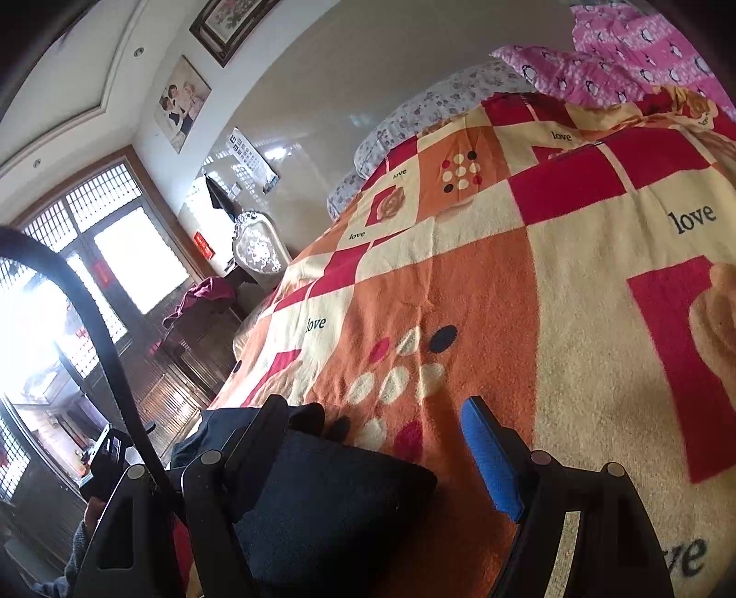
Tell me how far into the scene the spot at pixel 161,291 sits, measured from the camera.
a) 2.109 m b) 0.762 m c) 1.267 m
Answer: a
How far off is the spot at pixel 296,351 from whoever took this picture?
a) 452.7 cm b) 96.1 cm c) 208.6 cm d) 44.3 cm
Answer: d
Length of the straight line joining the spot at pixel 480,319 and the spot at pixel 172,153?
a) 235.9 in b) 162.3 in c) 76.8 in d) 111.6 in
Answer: d
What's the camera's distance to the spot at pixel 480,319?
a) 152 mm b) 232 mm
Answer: b
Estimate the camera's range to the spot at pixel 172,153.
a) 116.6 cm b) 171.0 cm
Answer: b
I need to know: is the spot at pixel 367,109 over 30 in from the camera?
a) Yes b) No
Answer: a
